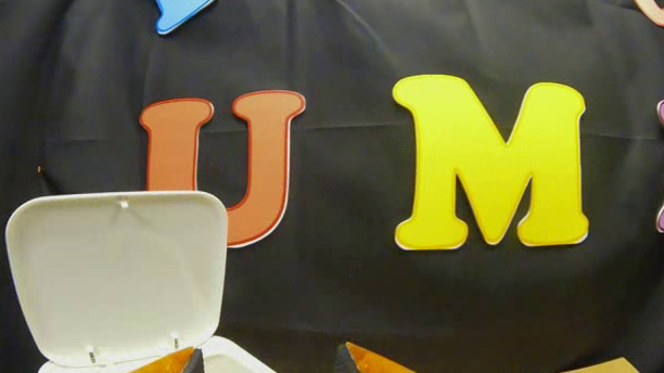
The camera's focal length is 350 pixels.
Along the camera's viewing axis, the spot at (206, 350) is 29.1 centimetres out.
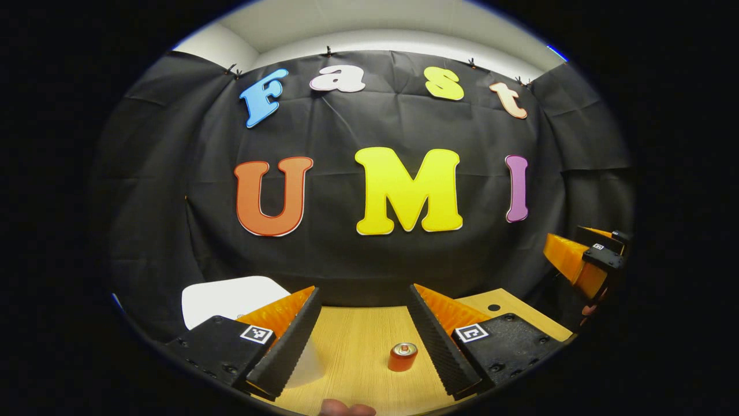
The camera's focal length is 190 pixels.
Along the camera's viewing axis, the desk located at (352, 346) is 38.2 centimetres out.
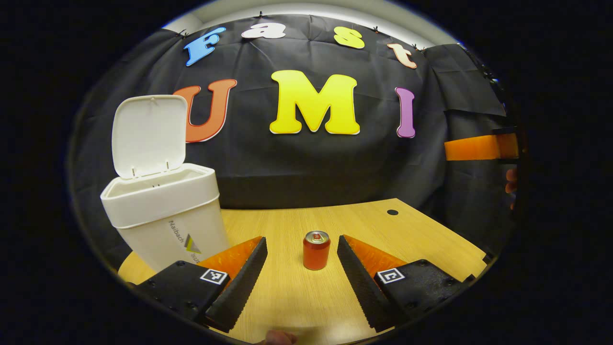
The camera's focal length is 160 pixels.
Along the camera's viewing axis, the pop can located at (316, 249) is 28.5 centimetres out.
